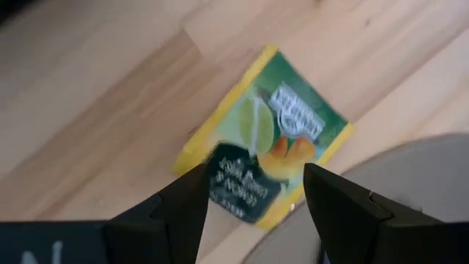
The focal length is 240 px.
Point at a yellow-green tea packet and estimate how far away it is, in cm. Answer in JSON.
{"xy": [264, 139], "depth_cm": 11.7}
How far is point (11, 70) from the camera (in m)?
0.091
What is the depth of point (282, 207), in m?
0.127
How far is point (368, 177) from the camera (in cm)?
14.0
